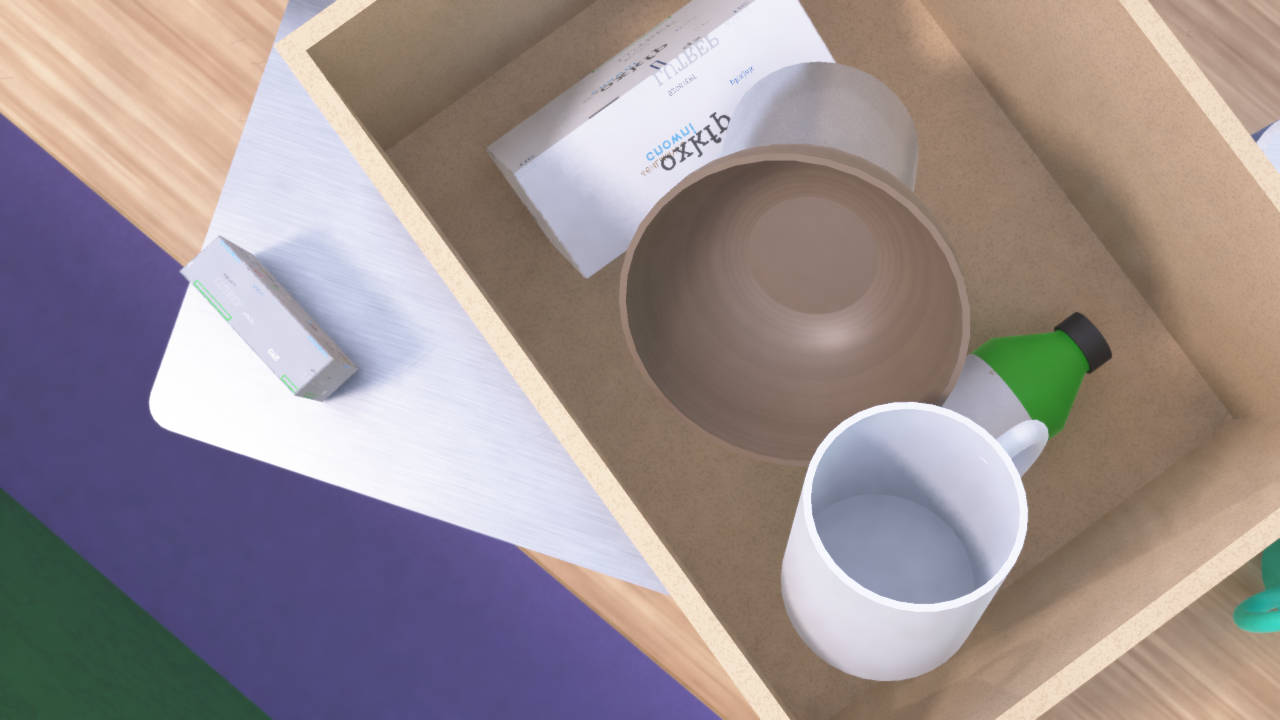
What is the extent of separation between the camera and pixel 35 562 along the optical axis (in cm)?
155.0

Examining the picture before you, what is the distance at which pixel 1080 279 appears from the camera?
90.4cm

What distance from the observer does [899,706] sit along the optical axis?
806 mm

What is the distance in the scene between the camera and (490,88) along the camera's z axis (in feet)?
2.988

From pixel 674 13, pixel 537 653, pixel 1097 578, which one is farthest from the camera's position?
pixel 537 653

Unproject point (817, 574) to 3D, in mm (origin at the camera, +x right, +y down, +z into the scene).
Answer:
(69, 84, 663)

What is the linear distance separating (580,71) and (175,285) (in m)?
0.900

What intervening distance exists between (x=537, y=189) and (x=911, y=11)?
0.814 ft

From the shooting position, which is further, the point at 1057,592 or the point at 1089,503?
the point at 1089,503

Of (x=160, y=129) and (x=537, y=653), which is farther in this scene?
(x=537, y=653)

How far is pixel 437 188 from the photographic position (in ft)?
2.976

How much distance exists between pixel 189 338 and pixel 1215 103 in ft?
1.734

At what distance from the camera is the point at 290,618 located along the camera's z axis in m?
1.674

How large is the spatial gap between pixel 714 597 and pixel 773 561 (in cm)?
3.6

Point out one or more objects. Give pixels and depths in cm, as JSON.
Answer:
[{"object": "box", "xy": [646, 121], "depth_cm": 80.7}, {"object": "bowl", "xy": [792, 298], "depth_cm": 76.2}]

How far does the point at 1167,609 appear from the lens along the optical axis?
0.677m

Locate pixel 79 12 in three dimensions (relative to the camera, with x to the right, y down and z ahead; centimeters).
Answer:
(-30.4, -18.8, 91.9)

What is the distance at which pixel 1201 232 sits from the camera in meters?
0.774
